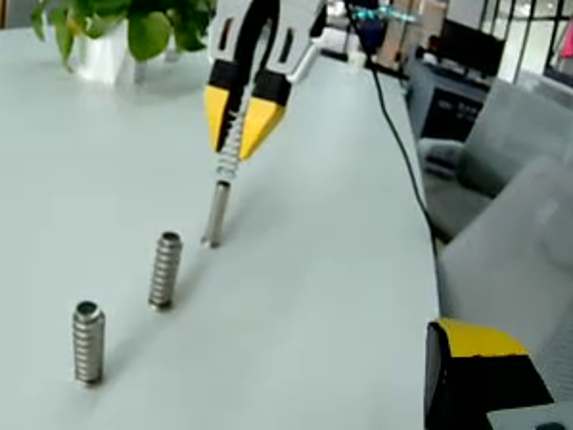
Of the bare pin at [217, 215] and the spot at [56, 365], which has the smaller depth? spot at [56, 365]
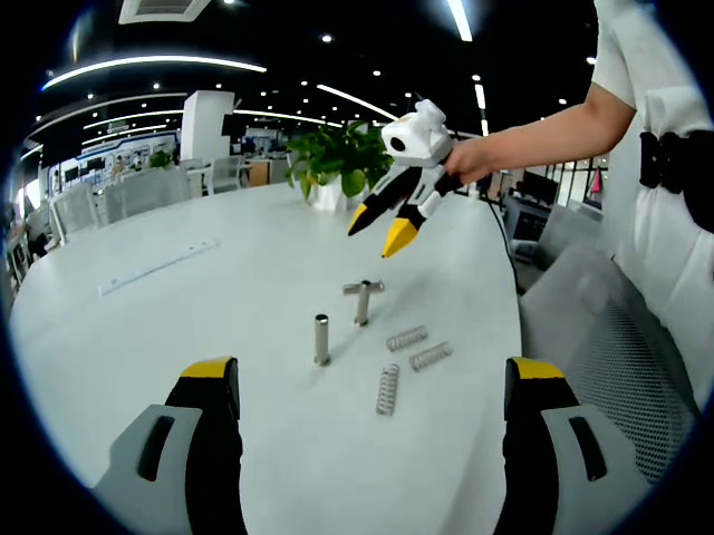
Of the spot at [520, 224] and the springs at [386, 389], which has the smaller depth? springs at [386, 389]
